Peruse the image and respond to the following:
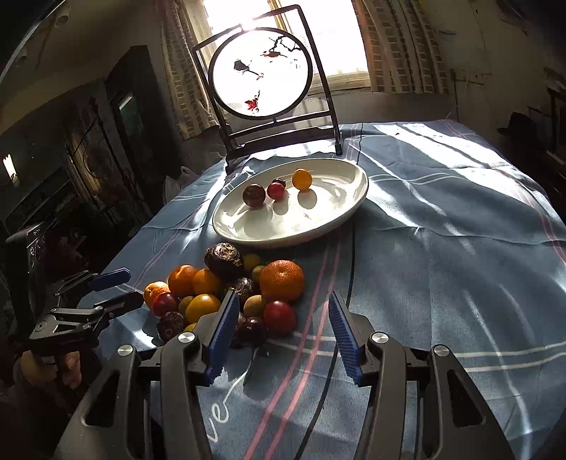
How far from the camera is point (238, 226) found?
0.354 m

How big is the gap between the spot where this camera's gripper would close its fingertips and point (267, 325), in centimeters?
6.7

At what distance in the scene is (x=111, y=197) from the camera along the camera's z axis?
2097 mm

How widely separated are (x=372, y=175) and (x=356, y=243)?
0.196m

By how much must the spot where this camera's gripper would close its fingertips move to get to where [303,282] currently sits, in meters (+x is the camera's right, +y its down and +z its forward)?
(0.018, 0.004, 0.080)

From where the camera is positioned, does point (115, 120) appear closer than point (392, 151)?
No

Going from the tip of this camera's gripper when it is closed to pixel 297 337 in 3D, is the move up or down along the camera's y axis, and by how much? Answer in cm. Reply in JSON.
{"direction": "down", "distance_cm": 4.9}

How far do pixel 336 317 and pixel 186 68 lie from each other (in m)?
1.590

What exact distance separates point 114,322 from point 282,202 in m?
0.341

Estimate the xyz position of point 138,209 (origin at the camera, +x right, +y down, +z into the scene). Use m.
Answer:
(-1.620, -0.353, 2.015)

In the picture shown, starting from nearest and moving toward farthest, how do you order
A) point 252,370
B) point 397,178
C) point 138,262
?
point 252,370, point 397,178, point 138,262

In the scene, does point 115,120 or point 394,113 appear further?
point 115,120

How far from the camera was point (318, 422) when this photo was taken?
0.109m

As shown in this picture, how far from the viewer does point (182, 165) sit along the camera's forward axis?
5.237ft

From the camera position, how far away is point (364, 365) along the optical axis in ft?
0.216

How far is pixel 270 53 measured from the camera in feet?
1.439

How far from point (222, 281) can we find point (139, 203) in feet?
7.537

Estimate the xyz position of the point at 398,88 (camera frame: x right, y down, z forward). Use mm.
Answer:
(542, -719, 738)

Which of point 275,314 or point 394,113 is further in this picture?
point 394,113

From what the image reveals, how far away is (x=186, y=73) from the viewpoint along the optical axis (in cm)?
99.6

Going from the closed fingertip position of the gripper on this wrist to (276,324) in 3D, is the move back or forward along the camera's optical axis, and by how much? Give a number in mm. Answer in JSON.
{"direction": "forward", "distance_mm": 50}

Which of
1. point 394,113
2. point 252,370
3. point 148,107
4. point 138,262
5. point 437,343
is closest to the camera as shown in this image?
point 437,343

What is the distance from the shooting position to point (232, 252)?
254mm

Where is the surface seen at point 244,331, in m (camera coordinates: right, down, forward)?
(-0.032, 0.073, 0.164)

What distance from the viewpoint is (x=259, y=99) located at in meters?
0.535

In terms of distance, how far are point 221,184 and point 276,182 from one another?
23.1 cm

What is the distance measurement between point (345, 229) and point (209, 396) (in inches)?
9.64
